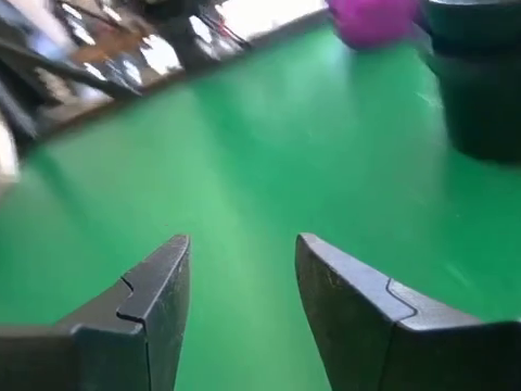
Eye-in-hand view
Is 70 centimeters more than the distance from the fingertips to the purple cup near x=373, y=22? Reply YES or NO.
YES

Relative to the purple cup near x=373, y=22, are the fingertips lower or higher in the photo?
lower

